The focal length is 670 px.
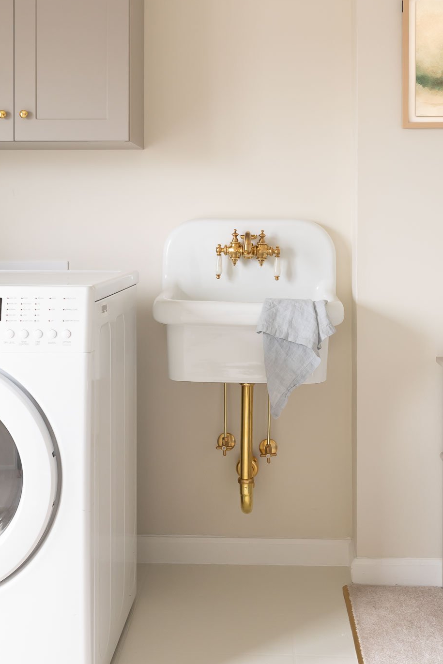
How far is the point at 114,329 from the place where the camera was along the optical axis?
1643mm

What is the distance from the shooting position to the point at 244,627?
6.14ft

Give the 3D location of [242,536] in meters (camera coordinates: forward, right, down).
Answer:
(2.27, 0.07, 0.69)

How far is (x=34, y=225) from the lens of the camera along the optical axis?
2214mm

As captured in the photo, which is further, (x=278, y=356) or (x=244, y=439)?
(x=244, y=439)

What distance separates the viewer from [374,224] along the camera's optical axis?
6.66 feet

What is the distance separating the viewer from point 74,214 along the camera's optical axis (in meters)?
2.20

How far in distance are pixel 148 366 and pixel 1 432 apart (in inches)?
33.6

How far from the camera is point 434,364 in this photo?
6.79 ft

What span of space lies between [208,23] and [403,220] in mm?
888

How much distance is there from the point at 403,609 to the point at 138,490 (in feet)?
3.00

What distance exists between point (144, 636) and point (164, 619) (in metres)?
0.10

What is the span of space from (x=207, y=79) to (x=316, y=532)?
5.05ft

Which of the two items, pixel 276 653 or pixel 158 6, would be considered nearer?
pixel 276 653

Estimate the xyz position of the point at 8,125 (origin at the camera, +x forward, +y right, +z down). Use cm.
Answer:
(190, -61, -59)

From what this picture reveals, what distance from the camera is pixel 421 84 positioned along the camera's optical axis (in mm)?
1990

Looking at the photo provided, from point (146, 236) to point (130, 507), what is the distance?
34.1 inches

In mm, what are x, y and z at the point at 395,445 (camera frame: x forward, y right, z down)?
(2094, 543, 355)

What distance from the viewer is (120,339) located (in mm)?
1727

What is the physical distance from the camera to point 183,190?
2180mm
